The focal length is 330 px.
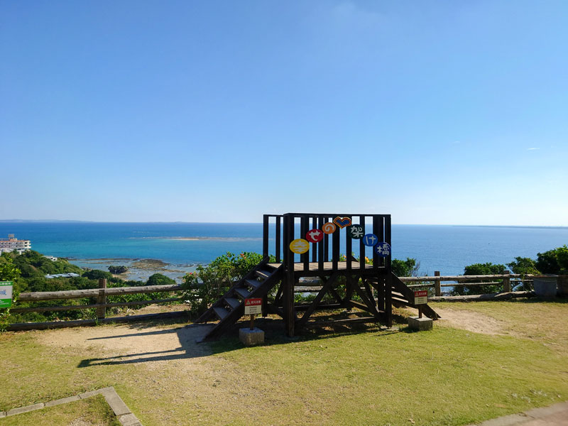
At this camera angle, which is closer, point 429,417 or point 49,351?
point 429,417

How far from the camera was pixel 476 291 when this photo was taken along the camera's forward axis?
58.0 feet

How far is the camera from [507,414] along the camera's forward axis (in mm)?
4191

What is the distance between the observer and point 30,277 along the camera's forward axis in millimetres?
38844

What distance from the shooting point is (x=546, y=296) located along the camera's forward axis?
12.5 m

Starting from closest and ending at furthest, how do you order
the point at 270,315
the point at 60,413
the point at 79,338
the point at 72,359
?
1. the point at 60,413
2. the point at 72,359
3. the point at 79,338
4. the point at 270,315

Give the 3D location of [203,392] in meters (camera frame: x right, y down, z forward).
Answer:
(-1.18, 2.63, 4.81)

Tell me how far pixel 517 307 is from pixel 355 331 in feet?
22.1

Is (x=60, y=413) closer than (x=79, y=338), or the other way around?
(x=60, y=413)

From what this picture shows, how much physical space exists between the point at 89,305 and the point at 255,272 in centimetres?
453

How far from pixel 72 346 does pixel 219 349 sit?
3136mm

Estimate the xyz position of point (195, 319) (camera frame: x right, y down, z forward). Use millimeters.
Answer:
(-2530, 3038, 9406)

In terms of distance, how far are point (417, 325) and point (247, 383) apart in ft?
16.4

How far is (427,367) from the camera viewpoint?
5.77 meters

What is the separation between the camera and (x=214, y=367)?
580 centimetres

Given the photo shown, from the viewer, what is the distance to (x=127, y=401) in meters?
4.41

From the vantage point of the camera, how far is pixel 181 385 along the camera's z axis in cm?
502

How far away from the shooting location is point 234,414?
4172 mm

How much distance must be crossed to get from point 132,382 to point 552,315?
11568 mm

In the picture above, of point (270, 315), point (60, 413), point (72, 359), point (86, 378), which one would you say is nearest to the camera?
point (60, 413)

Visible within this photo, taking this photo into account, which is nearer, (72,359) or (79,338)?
(72,359)

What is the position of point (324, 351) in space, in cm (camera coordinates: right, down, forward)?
(84, 283, 674)

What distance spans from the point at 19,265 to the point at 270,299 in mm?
47199
